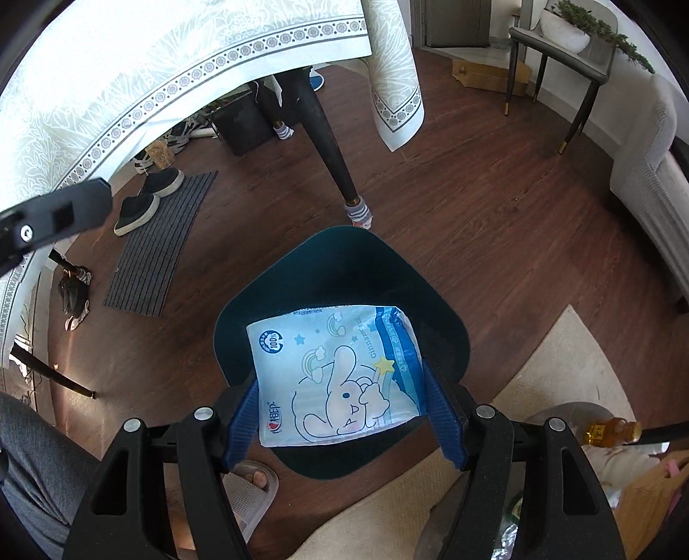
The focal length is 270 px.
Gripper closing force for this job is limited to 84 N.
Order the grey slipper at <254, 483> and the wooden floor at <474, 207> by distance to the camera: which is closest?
The grey slipper
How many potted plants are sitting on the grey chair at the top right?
There is one potted plant on the chair.
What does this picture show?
A gripper holds a packet with a cartoon character on it above a dark seat, in a room with a cloth-covered table, shoes and chairs.
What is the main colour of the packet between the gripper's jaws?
Light blue
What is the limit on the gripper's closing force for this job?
The closing force limit is 84 N.
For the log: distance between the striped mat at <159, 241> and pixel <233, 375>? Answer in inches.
Approximately 29.5 in
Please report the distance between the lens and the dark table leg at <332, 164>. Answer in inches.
Approximately 17.8 in
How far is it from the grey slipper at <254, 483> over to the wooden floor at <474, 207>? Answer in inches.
Approximately 32.7 in
